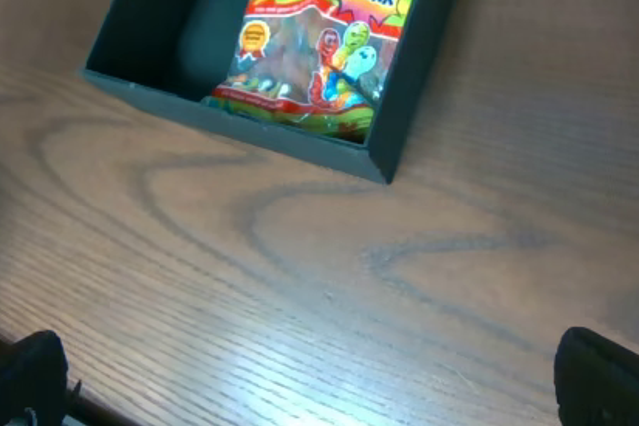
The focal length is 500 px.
In this wrist-cam shot, is the box @ column 164, row 42 on the left or the right side of the fingers?
a. right
b. left
b. left
How far does the arm still need to advance before the fingertips are even with the box @ column 164, row 42?
a. 161.8 cm
b. 94.0 cm
c. 54.6 cm
d. 31.7 cm
d. 31.7 cm
